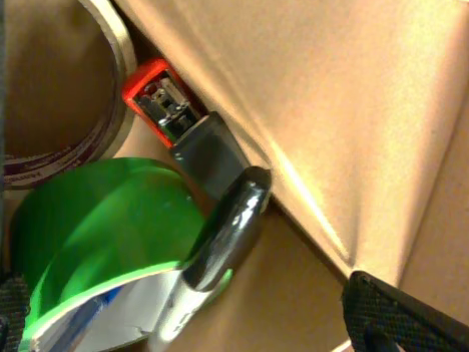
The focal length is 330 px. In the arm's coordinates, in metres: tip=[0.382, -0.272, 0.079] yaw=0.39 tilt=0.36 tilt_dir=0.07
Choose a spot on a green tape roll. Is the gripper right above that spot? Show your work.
Green tape roll: pixel (106, 225)
Where the gripper would land: (168, 245)
Offset right in the picture ≈ -0.018 m
Offset up in the picture ≈ 0.003 m
Picture right, in the arm's axes = (cos(yaw), sin(yaw)) = (cos(0.39), sin(0.39)) = (0.925, 0.380)
Picture up, in the arm's axes = (-sin(yaw), cos(yaw)) = (-0.380, 0.925)
Move = offset right * picture right + offset up * picture up = -0.018 * (0.925, 0.380) + 0.003 * (-0.380, 0.925) = (-0.018, -0.004) m
New position = tip + move = (0.382, -0.272) + (-0.018, -0.004) = (0.364, -0.276) m
Distance to move = sqrt((-0.018)^2 + (-0.004)^2) = 0.018 m
Lined up (within 0.02 m)? 0.018 < 0.02, so yes
